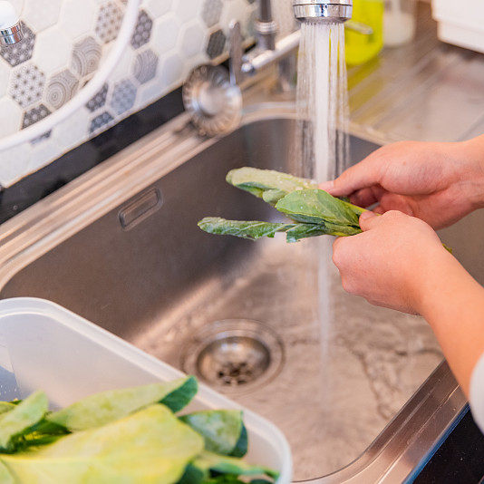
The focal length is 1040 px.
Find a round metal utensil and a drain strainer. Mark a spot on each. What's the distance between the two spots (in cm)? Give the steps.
Round metal utensil: pixel (212, 100), depth: about 116.9 cm
Drain strainer: pixel (234, 355), depth: about 117.6 cm
Difference across the image: about 28.8 cm
Depth difference = 117.6 - 116.9 = 0.7 cm
Total distance = sqrt(difference across the image^2 + depth difference^2) = sqrt(28.8^2 + 0.7^2) = 28.8 cm
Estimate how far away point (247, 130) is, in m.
1.227
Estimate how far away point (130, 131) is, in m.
1.161
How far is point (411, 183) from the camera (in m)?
1.014
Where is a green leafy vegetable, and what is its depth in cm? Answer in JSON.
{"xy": [289, 203], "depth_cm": 94.4}
